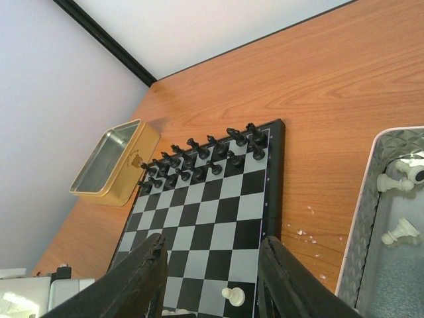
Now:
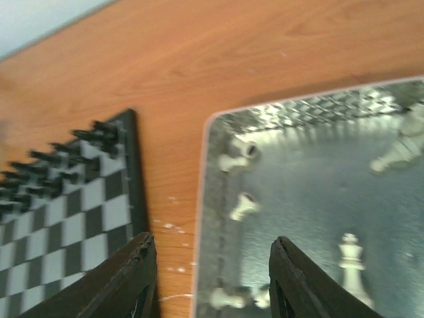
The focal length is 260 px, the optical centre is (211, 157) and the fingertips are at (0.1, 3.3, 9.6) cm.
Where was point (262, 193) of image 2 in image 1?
[421, 223]
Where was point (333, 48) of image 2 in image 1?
out of view
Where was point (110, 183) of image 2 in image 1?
[250, 179]
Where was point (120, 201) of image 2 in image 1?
[257, 198]
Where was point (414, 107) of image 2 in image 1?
out of view
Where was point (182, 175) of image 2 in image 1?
[323, 188]
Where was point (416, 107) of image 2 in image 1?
out of view
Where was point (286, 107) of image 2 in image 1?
out of view
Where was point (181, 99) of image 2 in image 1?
[336, 118]
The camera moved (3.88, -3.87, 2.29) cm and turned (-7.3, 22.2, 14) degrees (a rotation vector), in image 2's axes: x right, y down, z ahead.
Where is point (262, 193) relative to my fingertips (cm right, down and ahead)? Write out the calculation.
Same point in image 1: (421, 223)
Lens distortion: small
With the camera's turn undone = (421, 223) rotated by (7.3, -22.2, -14) degrees = (292, 148)
Disparity in y = 148 - 193 = -45 px
Pixels from centre = 148 - 157 = -9 px
Depth = (focal length * move down - pixels from centre * move ahead) / disparity = (260 * (-3.87) - (-9) * 2.29) / (-45) = (-1006.2 - (-20.61)) / (-45) = -985.59 / (-45) = 21.9 cm
Right of the camera = (x - centre x) * depth / focal length = (262 - 211) * 21.9 / 260 = 4.3 cm
Down from the camera = (y - centre y) * depth / focal length = (193 - 157) * 21.9 / 260 = 3.0 cm
Offset = (right, down, depth) - fingertips = (4.3, 3.0, 21.9) - (0.1, 3.3, 9.6) = (4.2, -0.3, 12.3) cm
Between the fingers? no
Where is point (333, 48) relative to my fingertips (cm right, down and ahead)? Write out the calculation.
Same point in image 1: out of view, so can't triangulate
Estimated depth ~ 23.9 cm
Right of the camera = (x - centre x) * depth / focal length = (333 - 211) * 23.9 / 260 = 11.2 cm
Down from the camera = (y - centre y) * depth / focal length = (48 - 157) * 23.9 / 260 = -10.0 cm
Offset = (right, down, depth) - fingertips = (11.2, -10.0, 23.9) - (0.1, 3.3, 9.6) = (11.1, -13.3, 14.3) cm
Between the fingers? no
